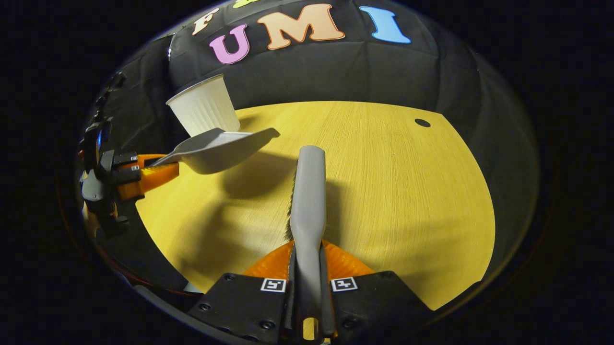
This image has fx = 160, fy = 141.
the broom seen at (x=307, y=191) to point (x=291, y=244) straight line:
5.7 cm
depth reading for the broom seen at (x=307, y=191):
13.7 cm
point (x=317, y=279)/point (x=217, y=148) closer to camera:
point (x=317, y=279)
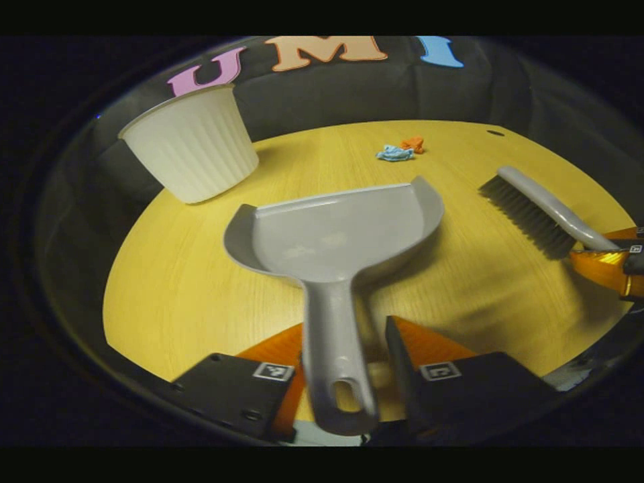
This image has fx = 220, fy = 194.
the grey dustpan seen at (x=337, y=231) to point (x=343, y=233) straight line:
0.8 cm
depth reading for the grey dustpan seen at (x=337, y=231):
20.8 cm
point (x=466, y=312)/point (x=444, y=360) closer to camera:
point (x=444, y=360)
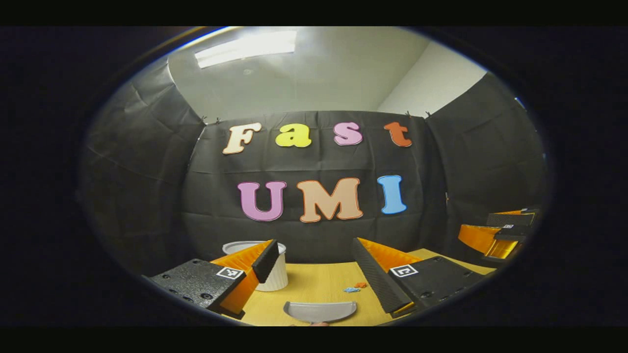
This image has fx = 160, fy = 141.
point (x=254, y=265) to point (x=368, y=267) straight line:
8.1 cm
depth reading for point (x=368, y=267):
9.4 cm
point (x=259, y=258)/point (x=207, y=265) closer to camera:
point (x=207, y=265)
